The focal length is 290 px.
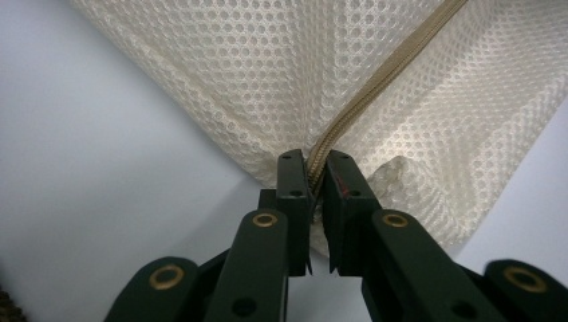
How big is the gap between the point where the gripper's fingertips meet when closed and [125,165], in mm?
74

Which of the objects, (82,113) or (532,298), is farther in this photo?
(82,113)

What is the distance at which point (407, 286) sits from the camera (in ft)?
0.17

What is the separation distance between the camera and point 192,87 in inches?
4.02

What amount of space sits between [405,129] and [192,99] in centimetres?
8.2

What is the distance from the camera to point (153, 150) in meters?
0.12

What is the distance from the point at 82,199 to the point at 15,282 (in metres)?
0.03

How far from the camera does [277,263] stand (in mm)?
57

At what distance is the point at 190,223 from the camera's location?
0.11 metres

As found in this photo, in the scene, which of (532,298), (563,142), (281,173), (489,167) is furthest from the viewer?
(563,142)

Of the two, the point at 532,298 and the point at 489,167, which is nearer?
the point at 532,298

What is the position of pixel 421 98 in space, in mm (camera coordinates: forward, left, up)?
(124, -59, 27)

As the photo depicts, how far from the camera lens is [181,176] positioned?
11.9cm

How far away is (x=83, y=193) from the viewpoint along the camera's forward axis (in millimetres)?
112

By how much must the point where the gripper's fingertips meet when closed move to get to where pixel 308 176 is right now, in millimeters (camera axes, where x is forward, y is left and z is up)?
(-18, 1, 2)

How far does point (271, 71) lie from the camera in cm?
10.6

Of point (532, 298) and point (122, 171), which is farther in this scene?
point (122, 171)

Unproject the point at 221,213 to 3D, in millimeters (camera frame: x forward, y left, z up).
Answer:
(116, 25, -21)

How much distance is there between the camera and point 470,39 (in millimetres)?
142

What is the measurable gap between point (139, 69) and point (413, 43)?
11.5 centimetres

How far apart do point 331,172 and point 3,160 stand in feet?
0.41

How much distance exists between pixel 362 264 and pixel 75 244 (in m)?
0.10

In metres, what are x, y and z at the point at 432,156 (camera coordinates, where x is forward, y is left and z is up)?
(0.111, -0.056, 0.002)

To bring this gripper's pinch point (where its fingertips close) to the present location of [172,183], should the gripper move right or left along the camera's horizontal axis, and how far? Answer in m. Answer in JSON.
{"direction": "left", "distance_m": 0.055}

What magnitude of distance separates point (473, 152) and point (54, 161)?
165 millimetres

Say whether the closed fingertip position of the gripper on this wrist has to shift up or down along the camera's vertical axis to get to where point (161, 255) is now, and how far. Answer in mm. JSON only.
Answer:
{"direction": "down", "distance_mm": 28}

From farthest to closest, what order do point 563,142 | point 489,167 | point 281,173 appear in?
1. point 563,142
2. point 489,167
3. point 281,173
